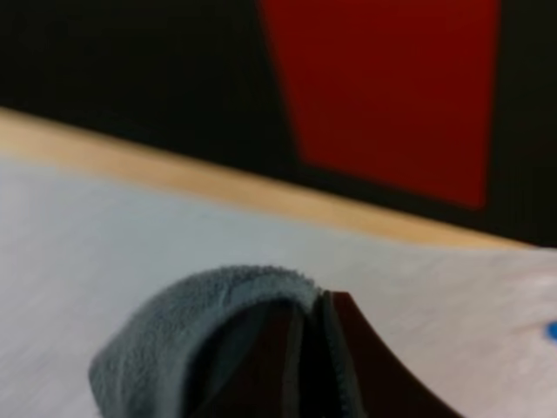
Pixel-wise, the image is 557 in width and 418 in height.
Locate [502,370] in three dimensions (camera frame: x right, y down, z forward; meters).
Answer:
(0.167, 0.118, 0.411)

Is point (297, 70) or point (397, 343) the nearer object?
point (397, 343)

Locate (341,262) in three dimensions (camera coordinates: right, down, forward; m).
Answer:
(0.048, 0.038, 0.444)

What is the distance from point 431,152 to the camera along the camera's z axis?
2.591 feet

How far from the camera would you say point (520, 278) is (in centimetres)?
46.2

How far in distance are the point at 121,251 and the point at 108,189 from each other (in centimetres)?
6.2

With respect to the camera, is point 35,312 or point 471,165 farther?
point 471,165

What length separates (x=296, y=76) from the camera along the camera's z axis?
716 mm

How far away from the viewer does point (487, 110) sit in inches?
27.70

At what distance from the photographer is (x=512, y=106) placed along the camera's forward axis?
68.9cm

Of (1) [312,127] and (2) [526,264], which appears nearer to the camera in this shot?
(2) [526,264]

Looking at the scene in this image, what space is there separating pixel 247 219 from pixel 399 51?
0.343 m

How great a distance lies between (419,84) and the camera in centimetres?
69.9

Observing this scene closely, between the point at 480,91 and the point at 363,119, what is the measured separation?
16.2 centimetres

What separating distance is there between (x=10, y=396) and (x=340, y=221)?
283 millimetres

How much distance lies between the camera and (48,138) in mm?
474

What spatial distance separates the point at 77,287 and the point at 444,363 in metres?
0.284

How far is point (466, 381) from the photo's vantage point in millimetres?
402

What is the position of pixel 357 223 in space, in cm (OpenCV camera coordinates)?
(6.4, 0.6, 47.0)

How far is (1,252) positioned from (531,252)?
444 millimetres

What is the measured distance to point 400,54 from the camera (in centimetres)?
66.8
